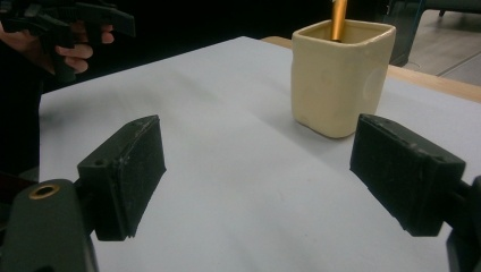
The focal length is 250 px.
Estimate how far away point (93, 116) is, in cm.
39.8
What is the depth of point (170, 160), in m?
0.29
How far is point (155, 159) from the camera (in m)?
0.09
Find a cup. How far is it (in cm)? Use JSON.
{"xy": [338, 69], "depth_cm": 23.1}
